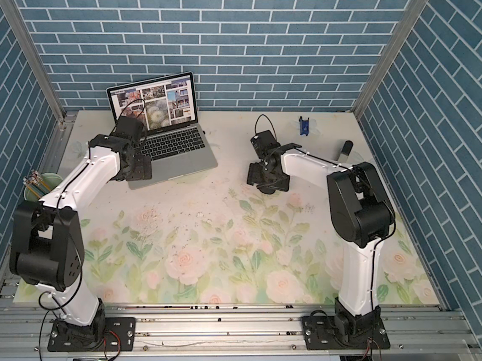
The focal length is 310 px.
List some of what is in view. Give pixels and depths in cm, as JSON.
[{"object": "blue binder clip", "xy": [304, 124], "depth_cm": 117.4}]
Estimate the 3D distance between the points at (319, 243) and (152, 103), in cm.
69.7
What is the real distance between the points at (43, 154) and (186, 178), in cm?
55.4
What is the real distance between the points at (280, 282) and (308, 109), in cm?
71.1
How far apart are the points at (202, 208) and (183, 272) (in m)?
0.20
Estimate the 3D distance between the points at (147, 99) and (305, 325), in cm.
80.7
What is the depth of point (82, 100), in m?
1.22
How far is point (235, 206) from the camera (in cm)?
98.0
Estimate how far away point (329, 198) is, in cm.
57.9
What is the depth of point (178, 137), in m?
1.15
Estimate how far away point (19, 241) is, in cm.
47.3
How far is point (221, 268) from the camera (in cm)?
85.4
